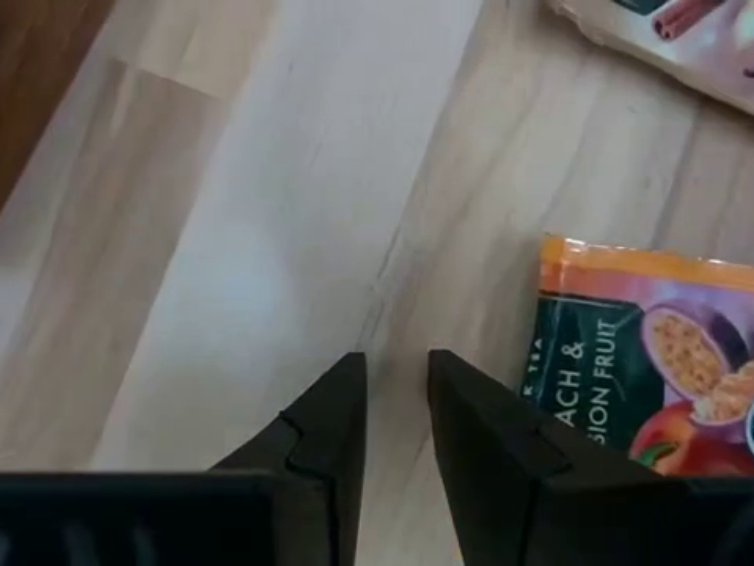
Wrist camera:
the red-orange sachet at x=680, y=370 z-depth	10.6 cm.
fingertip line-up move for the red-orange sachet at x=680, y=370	Right by 5.9 cm, then up by 0.3 cm.
